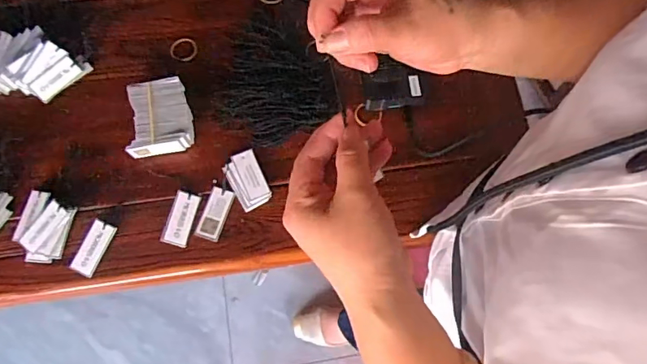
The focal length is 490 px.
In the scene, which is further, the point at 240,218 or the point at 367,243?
the point at 240,218

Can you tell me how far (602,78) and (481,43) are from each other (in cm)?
9.7

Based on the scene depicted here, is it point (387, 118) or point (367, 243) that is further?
point (387, 118)

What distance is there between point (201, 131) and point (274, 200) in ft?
0.39

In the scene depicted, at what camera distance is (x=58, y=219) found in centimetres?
52.5

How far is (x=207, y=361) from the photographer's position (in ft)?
4.07

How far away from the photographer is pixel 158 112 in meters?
0.55

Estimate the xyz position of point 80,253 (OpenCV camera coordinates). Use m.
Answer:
(-0.263, 0.078, 0.527)

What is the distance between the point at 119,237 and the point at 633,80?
1.629 feet

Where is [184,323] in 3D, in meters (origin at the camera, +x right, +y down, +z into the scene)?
(-0.365, 0.373, 1.280)

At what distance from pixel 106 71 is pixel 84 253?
22.3 centimetres

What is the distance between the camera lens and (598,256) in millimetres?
182

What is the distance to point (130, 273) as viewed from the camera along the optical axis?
20.88 inches

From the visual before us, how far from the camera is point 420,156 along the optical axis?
56.5 centimetres

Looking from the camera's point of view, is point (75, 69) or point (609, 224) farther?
point (75, 69)

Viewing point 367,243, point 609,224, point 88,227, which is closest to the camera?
point 609,224

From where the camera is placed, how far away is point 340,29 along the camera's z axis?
29.3 centimetres

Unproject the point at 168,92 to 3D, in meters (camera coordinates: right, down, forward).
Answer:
(-0.177, -0.102, 0.555)

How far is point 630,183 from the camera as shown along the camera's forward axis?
0.596ft

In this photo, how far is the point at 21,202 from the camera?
0.55 metres

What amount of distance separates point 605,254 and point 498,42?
17.6 cm

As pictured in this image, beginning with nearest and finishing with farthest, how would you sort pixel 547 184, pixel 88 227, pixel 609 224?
pixel 609 224 → pixel 547 184 → pixel 88 227

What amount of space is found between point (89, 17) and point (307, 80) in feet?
0.96
